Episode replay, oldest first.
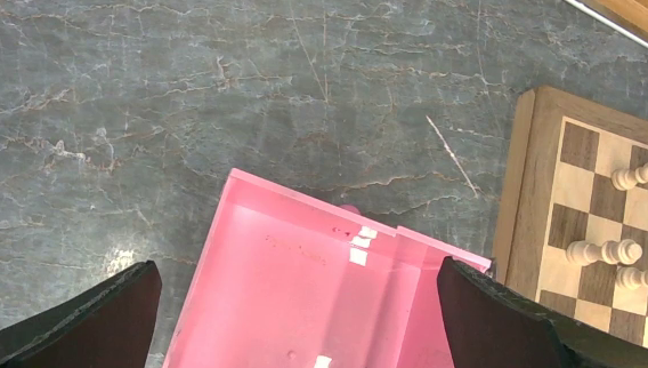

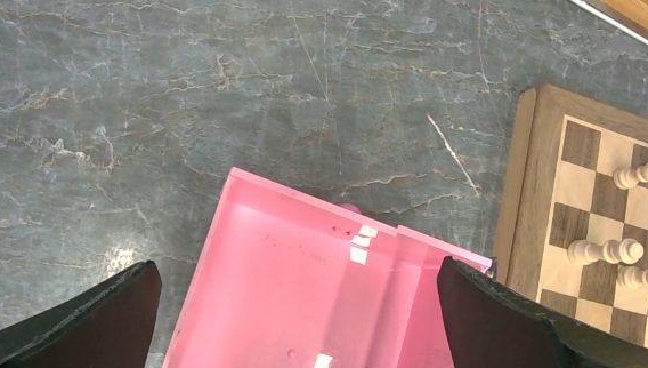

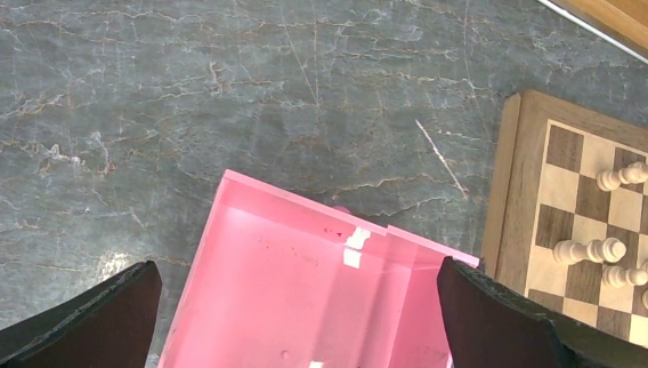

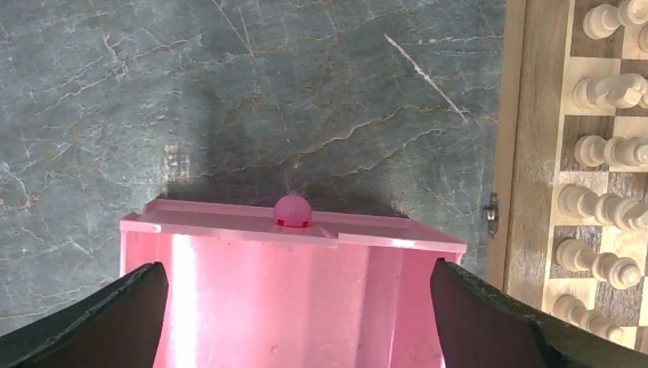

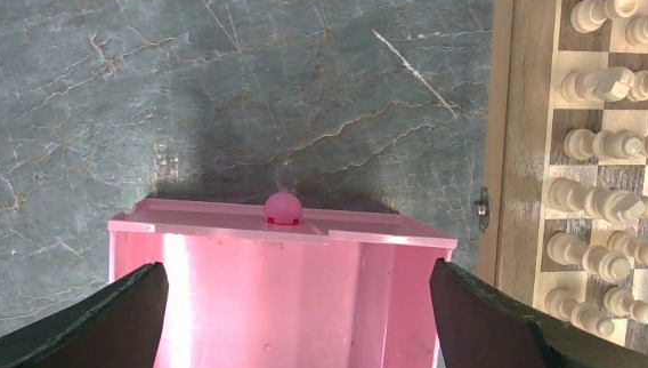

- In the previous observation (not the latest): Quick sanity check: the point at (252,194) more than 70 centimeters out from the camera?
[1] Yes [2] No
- [2] No
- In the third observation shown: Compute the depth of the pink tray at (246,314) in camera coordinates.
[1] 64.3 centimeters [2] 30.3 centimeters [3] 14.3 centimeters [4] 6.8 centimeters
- [2] 30.3 centimeters
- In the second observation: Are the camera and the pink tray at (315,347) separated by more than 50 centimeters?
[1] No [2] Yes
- [1] No
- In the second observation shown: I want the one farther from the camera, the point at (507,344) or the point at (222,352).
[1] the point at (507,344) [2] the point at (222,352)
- [2] the point at (222,352)
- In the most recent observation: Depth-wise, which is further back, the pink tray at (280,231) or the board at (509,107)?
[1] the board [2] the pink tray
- [1] the board
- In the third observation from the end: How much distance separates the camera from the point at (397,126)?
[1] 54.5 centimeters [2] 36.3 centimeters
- [2] 36.3 centimeters
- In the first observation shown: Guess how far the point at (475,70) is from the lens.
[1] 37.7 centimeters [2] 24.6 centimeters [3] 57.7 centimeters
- [1] 37.7 centimeters
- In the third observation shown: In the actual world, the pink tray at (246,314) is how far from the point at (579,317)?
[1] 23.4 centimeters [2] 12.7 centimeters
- [1] 23.4 centimeters
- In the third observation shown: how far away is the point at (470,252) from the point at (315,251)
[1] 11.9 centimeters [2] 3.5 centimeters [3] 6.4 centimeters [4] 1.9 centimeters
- [1] 11.9 centimeters
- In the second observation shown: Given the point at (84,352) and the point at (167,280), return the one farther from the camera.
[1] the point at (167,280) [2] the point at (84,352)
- [1] the point at (167,280)
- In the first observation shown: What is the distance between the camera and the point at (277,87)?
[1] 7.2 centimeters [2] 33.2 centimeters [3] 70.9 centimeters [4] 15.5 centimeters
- [2] 33.2 centimeters
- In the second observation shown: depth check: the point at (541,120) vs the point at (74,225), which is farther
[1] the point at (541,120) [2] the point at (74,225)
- [1] the point at (541,120)
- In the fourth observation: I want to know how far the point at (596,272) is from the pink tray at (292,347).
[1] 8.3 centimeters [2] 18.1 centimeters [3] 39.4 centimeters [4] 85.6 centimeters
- [2] 18.1 centimeters
